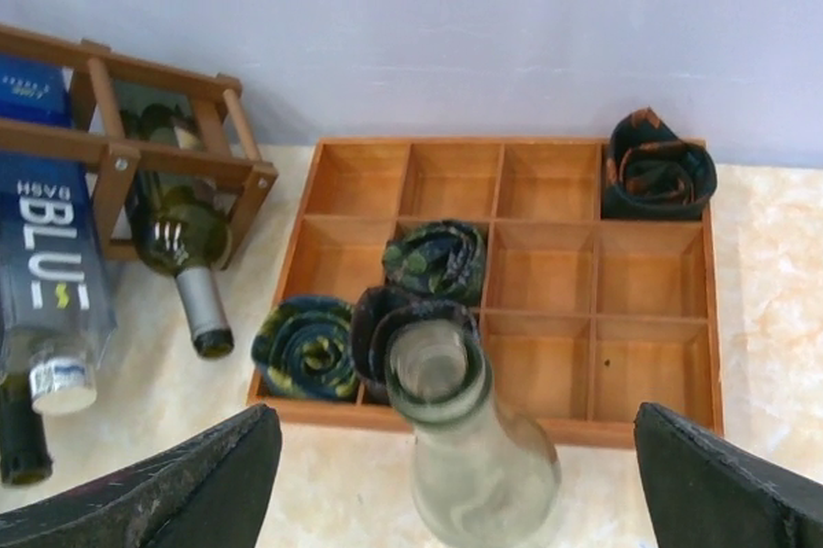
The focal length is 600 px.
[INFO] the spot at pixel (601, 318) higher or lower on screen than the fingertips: Higher
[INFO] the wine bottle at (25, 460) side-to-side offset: Left: 306 mm
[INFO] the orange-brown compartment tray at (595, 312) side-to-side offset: Right: 105 mm
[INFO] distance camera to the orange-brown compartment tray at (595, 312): 489 mm
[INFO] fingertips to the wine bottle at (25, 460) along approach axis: 116 mm
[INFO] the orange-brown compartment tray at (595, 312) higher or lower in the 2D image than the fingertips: Higher
